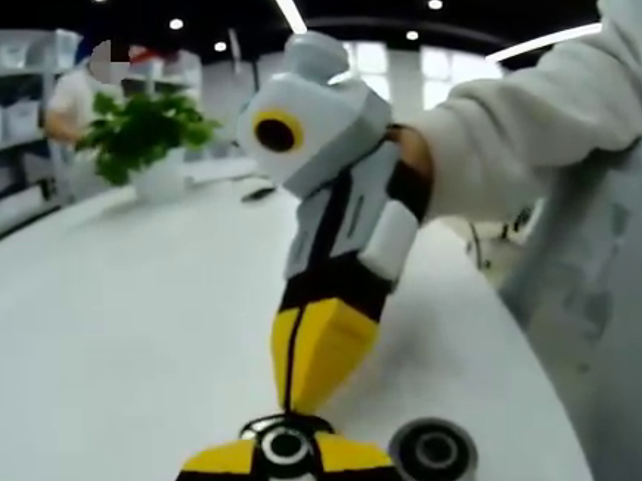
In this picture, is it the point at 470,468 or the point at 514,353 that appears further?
the point at 514,353

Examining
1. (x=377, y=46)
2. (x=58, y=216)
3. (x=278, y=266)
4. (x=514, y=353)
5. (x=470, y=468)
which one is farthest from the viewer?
(x=377, y=46)

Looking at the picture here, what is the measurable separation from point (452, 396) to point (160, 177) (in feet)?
2.419

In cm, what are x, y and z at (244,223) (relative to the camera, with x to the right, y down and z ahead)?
(-11.6, -2.7, 46.8)

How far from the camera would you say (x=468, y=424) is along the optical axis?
133 mm

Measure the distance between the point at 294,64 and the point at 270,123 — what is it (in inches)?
1.45

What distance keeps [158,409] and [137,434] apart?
0.021 meters

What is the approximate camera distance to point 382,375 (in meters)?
0.172

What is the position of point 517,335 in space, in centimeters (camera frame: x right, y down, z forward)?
(15.7, 6.6, 20.4)

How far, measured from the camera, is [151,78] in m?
2.803

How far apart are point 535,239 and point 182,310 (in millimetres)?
326

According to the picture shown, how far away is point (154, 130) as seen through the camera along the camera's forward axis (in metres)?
0.607

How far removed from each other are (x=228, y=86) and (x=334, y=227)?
17.710ft

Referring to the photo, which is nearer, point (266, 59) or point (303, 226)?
point (303, 226)

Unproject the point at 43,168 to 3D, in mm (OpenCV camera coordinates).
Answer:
(-2392, -785, 1932)

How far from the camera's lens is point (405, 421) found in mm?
139

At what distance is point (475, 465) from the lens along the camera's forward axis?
0.093m

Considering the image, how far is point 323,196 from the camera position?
18.4cm

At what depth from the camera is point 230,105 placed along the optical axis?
4.731 m

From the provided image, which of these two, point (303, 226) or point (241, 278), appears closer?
point (303, 226)

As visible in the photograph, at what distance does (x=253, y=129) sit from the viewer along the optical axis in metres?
0.161

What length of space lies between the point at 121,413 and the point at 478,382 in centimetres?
21.6

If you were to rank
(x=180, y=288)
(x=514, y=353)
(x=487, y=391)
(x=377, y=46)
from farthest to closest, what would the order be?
1. (x=377, y=46)
2. (x=180, y=288)
3. (x=514, y=353)
4. (x=487, y=391)
